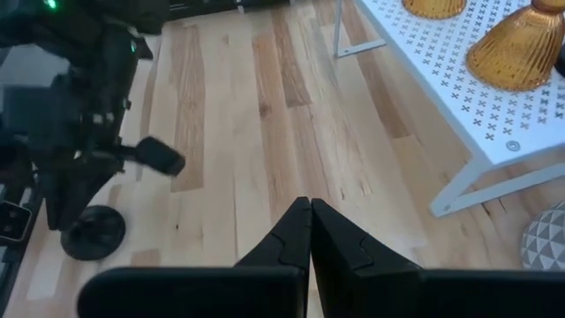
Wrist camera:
more distant of point (485, 14) / point (274, 116): point (274, 116)
point (214, 230) depth from viewpoint (millimetres): 357
point (535, 56) depth value (millimetres): 235
point (526, 87) to point (535, 56) dist (millimetres): 27
farther from camera (point (526, 87) vs point (229, 200)): point (229, 200)
estimated depth of point (461, 148) (millimetres): 383
dist point (214, 230) to point (461, 148) (millimetres): 343
